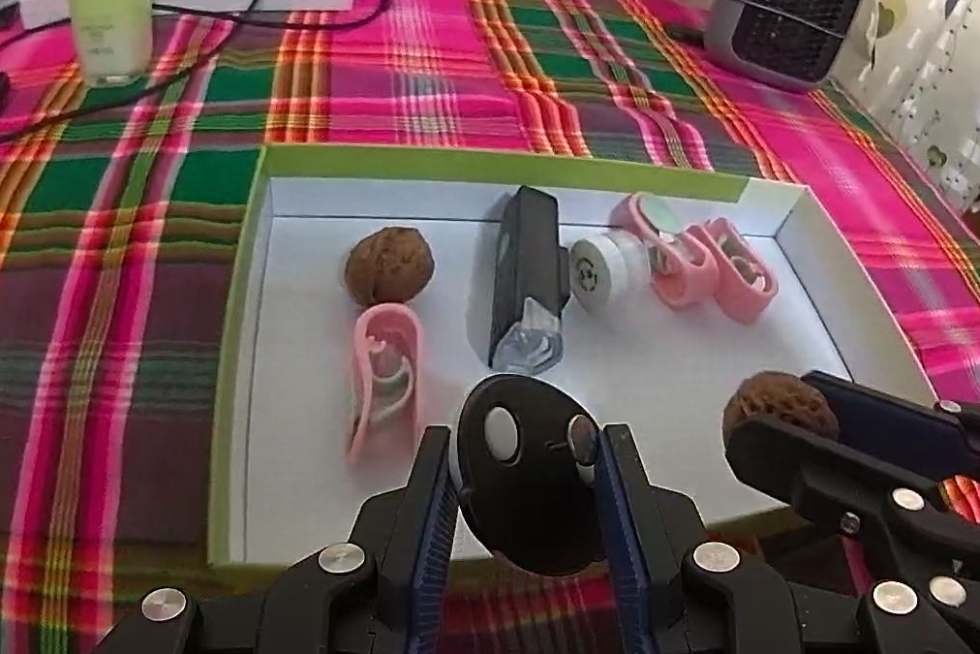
Query: With focus locked on the walnut, does the black round disc sit behind the focus or in front of the focus?
Result: in front of the focus
Query: Would a camera move just long enough to touch the white round jar be too short to touch the black round disc?
Result: no
Query: Measuring horizontal pixel position from the image's left edge, is the walnut farther from that edge than the white round jar?
Result: no
Query: Which way, right or left in the image, would the walnut be shoved if the white round jar were pushed straight into it?
Result: left
